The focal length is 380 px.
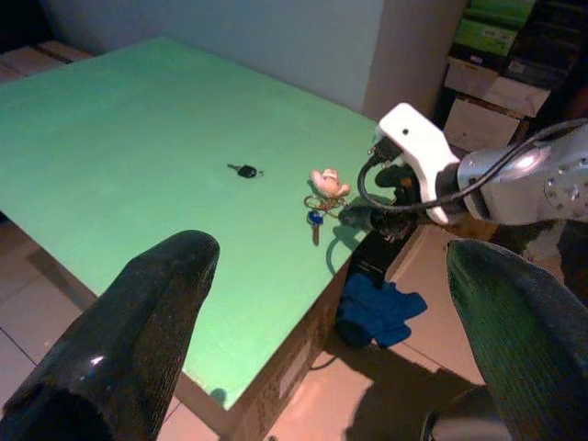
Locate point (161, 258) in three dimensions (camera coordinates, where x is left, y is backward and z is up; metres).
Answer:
(0.027, -0.074, -0.007)

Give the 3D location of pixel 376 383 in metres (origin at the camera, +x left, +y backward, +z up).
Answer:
(-0.169, -0.822, -0.356)

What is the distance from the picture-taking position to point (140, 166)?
1.524 feet

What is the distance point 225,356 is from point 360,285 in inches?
26.26

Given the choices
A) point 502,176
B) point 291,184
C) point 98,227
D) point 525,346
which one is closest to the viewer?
point 525,346

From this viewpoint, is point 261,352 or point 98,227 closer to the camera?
point 261,352

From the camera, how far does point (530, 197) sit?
268mm

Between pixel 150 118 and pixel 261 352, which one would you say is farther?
pixel 150 118

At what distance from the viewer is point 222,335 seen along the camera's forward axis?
32.3cm

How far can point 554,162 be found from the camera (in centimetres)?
24.7

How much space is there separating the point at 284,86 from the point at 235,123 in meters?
0.142

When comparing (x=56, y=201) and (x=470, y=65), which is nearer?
(x=56, y=201)

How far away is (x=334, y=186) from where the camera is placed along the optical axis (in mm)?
452

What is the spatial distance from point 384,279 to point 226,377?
67.8 centimetres

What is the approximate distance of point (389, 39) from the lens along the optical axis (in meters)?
0.549

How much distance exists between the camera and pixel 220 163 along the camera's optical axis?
484 mm

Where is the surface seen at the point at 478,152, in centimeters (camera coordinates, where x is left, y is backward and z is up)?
(-14.4, -30.0, 5.5)

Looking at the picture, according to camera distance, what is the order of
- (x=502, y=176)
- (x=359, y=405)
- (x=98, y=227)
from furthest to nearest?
(x=359, y=405)
(x=98, y=227)
(x=502, y=176)

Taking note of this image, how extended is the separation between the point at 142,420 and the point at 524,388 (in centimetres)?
6.9

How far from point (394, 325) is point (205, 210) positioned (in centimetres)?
63.9

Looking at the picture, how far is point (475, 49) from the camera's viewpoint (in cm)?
87.5

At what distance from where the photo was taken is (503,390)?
2.97 inches

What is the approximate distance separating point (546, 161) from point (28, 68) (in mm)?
1014
